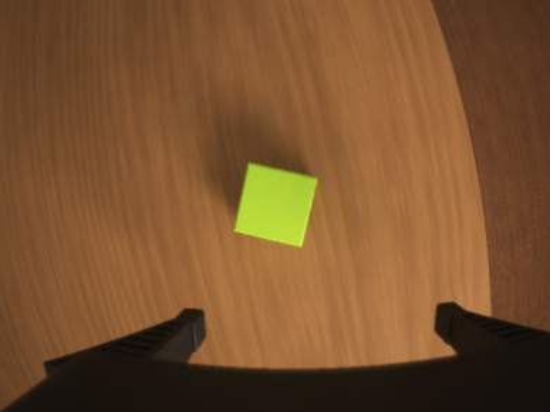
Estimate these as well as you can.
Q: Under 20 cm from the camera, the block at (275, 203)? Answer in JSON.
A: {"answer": true}
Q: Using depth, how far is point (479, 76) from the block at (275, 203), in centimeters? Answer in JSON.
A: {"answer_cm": 89.5}
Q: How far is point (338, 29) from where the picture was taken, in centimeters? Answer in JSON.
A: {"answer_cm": 18.3}
